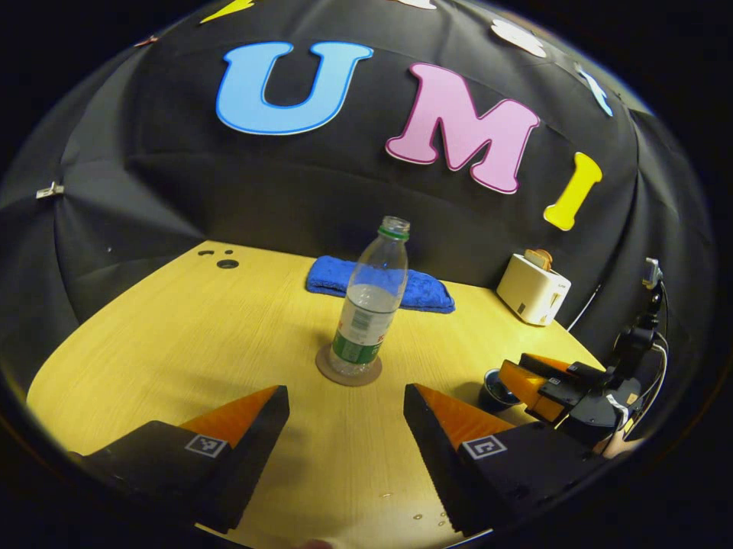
**Question:** I want to know how far the toaster at pixel (532, 287) is from the camera. Give it in centimeters.
**Answer:** 56.4

**Question:** Depth to the blue cloth at pixel (427, 295), please. Give it in centimeters.
**Answer:** 52.6

**Question:** Kindly provide the distance between the bench at pixel (165, 342) and the toaster at pixel (532, 287). Give it in centimeters.
**Answer:** 80.1

**Question:** Where along the depth axis is the coaster at pixel (353, 380), counting from the camera, in centimeters?
**Answer:** 27.4

**Question:** Depth of the bench at pixel (165, 342) from the viewer, in centimeters?
**Answer:** 22.9

**Question:** camera to pixel (350, 393) distance pls
Give it in centimeters.
**Answer:** 25.5

**Question:** Camera distance of pixel (478, 299), in centimeters?
**Answer:** 61.5

**Question:** Pixel (409, 115) further away than pixel (221, 434)?
**Answer:** Yes

